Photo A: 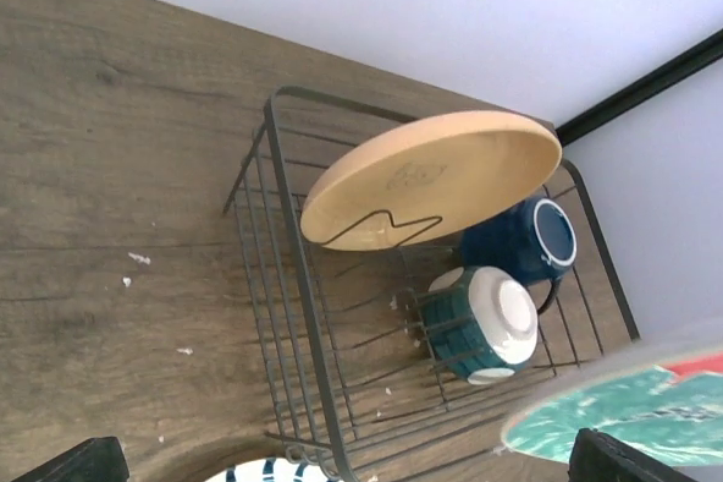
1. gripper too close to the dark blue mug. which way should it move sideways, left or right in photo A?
left
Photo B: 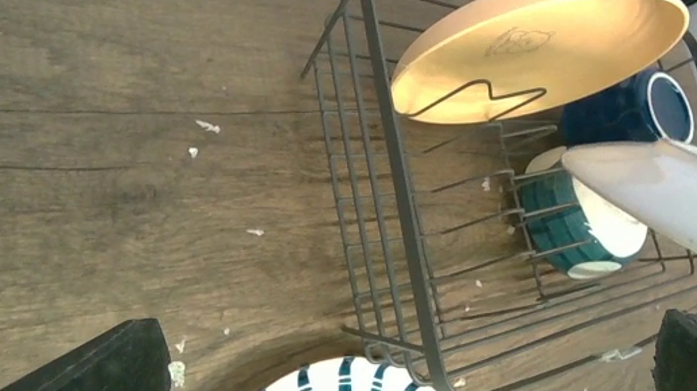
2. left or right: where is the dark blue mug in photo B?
right
